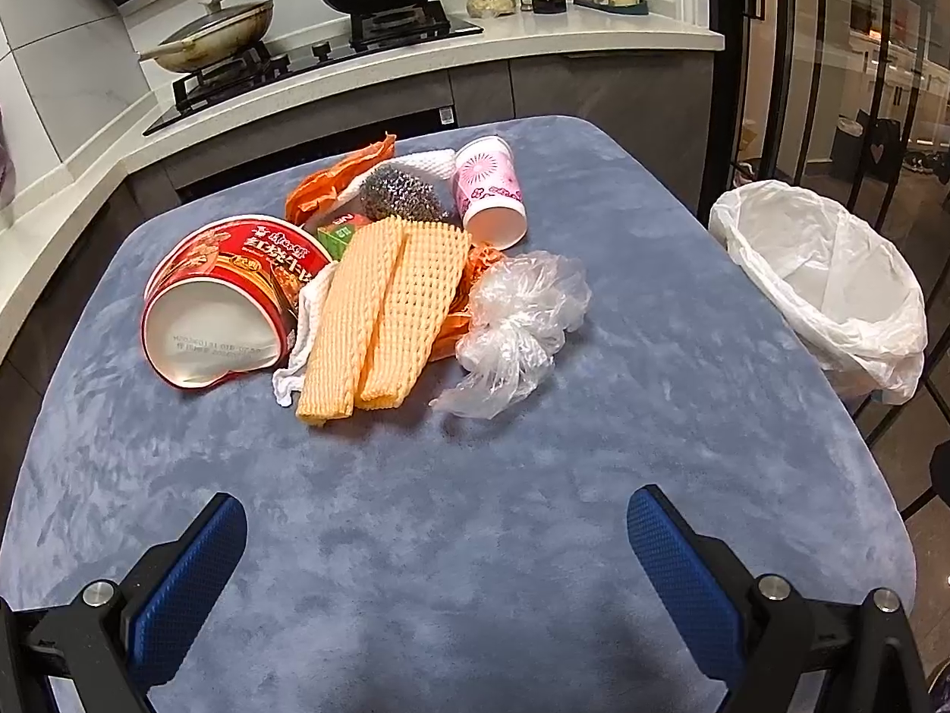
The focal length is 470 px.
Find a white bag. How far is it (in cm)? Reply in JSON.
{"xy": [800, 230], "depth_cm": 41.6}
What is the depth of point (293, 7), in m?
1.019
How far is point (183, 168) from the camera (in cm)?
79.0
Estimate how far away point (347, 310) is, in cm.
28.1
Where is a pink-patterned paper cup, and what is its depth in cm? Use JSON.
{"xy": [488, 192], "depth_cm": 35.2}
